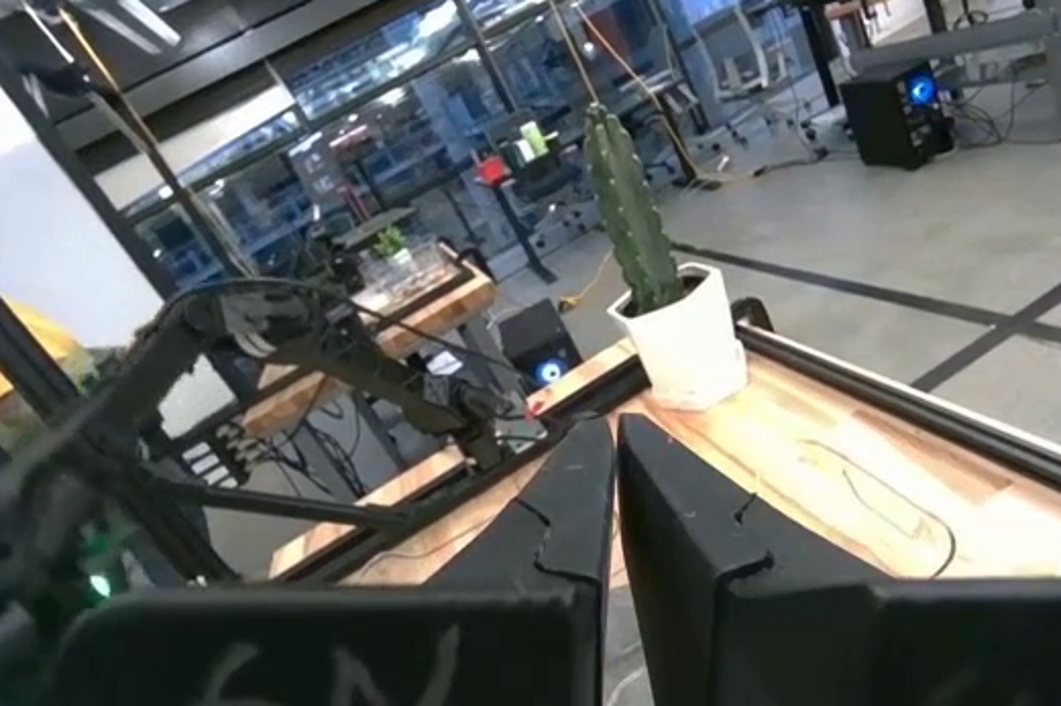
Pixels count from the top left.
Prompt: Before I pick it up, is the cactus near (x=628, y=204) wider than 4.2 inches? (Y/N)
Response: N

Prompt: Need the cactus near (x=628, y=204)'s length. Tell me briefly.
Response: 9.5 inches or so.

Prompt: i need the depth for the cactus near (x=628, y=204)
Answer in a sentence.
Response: It's about 29.0 inches away.

